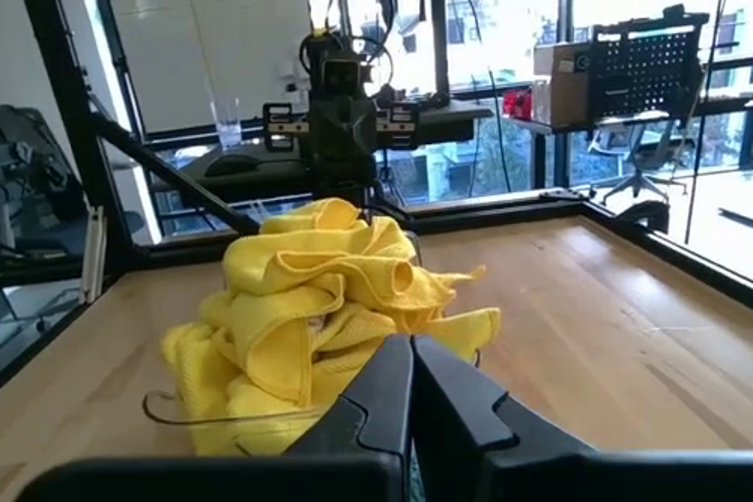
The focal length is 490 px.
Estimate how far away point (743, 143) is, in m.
3.564
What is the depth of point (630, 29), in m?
2.100
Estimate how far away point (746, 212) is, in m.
3.263
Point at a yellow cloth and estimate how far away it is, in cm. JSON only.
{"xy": [326, 292], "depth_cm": 28.4}
